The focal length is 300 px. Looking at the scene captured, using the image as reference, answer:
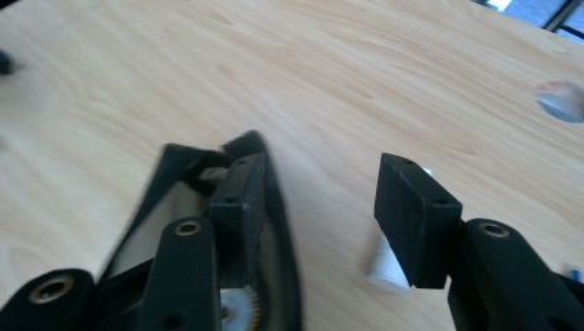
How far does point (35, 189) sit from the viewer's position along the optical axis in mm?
241

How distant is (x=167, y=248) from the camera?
0.203 ft

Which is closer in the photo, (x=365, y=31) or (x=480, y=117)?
(x=480, y=117)

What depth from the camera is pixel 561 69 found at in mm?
288

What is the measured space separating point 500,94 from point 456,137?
0.070 meters

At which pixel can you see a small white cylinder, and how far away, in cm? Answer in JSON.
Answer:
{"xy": [384, 269], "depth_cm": 18.4}

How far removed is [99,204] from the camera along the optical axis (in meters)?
0.234

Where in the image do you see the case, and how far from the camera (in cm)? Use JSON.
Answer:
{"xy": [174, 166], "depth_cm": 17.6}

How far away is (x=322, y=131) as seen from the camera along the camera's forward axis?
10.25 inches

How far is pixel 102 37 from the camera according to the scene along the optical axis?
12.84 inches

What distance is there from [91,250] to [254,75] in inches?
7.92

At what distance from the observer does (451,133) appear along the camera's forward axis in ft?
0.843

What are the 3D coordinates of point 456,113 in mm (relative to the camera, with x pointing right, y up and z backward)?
(148, 46, -267)

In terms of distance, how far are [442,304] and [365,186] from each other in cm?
9.4

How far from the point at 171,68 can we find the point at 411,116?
0.776ft

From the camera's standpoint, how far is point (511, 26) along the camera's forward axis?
1.042 feet

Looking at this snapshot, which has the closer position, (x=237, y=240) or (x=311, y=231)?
(x=237, y=240)

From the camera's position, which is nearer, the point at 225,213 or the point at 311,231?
the point at 225,213

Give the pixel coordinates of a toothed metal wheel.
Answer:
[237,311]

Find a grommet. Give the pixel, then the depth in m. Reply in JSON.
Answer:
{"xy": [561, 101], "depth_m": 0.271}

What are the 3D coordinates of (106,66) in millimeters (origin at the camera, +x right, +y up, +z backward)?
(-189, 101, -305)
